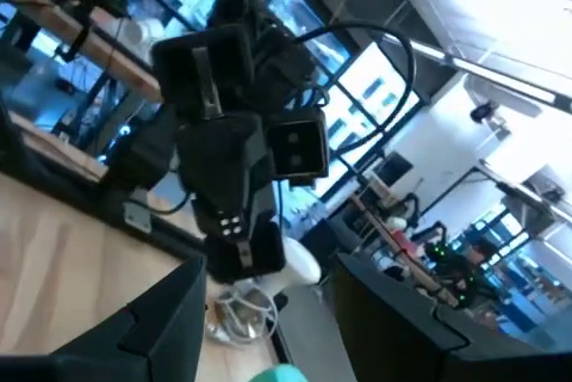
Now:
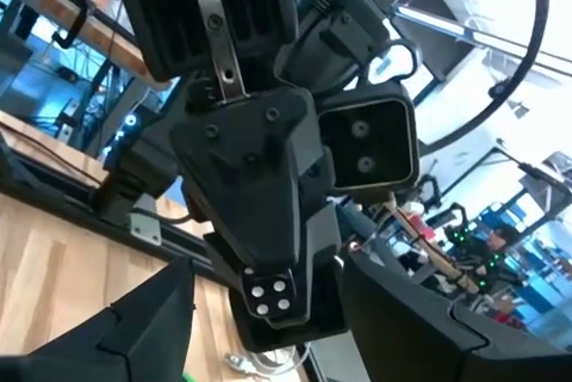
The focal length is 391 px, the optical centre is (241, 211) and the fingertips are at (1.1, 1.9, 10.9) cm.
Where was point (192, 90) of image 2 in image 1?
[185, 109]
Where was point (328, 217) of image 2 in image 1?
[269, 193]
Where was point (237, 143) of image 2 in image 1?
[213, 145]
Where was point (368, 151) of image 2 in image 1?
[298, 151]
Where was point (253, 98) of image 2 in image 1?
[225, 117]
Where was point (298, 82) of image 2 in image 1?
[255, 100]
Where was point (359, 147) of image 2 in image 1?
[292, 149]
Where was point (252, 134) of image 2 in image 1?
[222, 140]
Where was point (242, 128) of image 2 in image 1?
[217, 136]
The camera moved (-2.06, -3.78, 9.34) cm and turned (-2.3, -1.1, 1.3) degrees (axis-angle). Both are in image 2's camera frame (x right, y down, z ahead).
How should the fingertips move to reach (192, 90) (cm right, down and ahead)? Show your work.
Same point in image 1: (185, 109)
Lens distortion: small
With the camera's turn undone = (185, 109) rotated by (2.3, 1.1, -1.3) degrees = (190, 94)
Shift in y = 94 - 90 = 4 px, too small to triangulate
Estimated depth ≈ 16.6 cm
Right of the camera = (x - centre x) × depth / focal length = (192 - 241) × 16.6 / 391 = -2.1 cm
Down from the camera = (y - centre y) × depth / focal length = (90 - 211) × 16.6 / 391 = -5.1 cm
From the fingertips = (right, down, depth) - fingertips = (-2.1, -5.1, 16.6) - (1.1, 1.9, 10.9) = (-3.2, -7.0, 5.7) cm
Would the fingertips close on that exact spot? no
